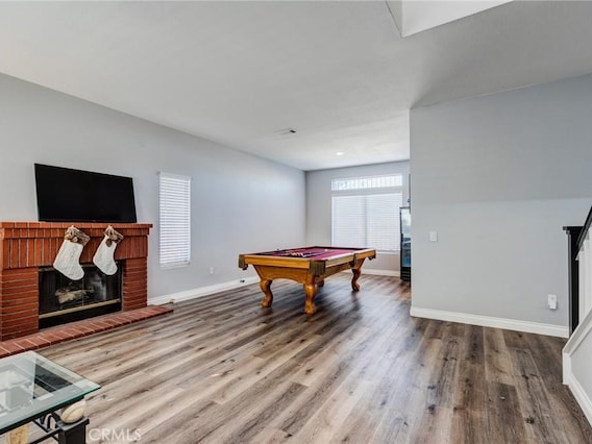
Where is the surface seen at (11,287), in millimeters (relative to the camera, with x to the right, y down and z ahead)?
(-2845, 653, 3069)

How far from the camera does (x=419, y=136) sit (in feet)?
12.9

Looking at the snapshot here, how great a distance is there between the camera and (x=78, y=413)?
1.25 meters

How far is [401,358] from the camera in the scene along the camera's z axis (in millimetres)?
2677

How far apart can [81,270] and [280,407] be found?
294cm

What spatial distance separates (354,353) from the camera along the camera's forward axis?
109 inches

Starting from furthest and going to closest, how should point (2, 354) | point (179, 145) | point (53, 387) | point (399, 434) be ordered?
point (179, 145) → point (2, 354) → point (399, 434) → point (53, 387)

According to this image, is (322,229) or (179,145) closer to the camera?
(179,145)

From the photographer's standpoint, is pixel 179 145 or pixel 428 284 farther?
pixel 179 145

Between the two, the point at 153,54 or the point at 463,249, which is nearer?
the point at 153,54

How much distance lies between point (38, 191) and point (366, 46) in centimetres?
369

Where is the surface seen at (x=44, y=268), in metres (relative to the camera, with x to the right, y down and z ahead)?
(-2.78, 0.51, 3.39)

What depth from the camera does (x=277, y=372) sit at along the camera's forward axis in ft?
7.95

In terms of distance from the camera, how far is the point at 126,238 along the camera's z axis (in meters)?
4.04

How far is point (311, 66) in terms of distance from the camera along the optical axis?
297 centimetres

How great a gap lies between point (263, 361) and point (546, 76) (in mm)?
3942

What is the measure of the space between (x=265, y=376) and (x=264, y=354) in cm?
40

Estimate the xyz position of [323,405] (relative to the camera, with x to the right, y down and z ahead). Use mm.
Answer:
(179, 1186, 1960)

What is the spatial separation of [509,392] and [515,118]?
284cm

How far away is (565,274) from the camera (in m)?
3.15

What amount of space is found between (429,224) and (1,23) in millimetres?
4534

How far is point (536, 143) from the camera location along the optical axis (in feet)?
10.8

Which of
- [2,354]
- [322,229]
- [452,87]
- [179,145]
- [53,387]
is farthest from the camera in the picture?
[322,229]
